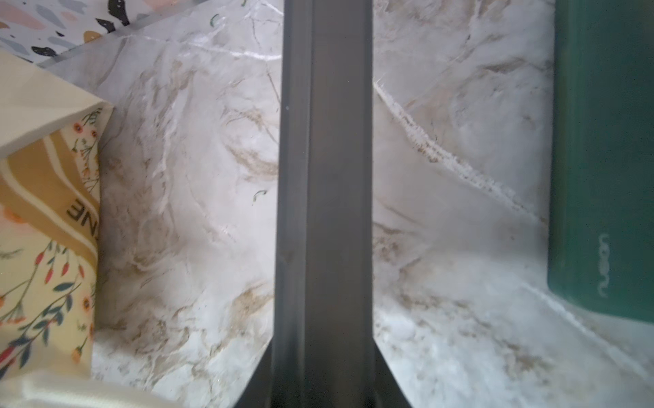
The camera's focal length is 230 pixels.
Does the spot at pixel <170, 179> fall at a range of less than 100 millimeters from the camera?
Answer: no
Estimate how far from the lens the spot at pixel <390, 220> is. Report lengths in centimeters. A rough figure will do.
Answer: 17 centimeters
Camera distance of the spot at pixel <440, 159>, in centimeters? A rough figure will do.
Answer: 16 centimeters
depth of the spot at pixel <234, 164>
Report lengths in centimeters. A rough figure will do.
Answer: 23 centimeters
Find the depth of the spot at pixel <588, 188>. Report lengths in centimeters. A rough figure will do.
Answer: 11 centimeters
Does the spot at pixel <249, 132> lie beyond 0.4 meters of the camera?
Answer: no
